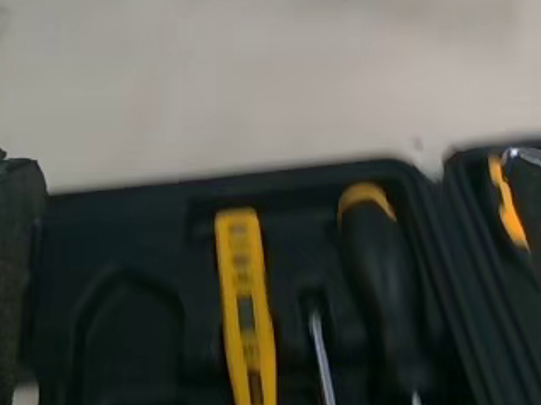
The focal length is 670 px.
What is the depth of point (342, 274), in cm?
25.0
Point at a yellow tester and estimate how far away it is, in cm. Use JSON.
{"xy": [239, 239], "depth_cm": 25.3}
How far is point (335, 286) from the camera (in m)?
0.246
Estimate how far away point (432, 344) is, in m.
0.225
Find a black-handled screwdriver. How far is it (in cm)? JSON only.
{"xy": [375, 252], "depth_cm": 24.6}
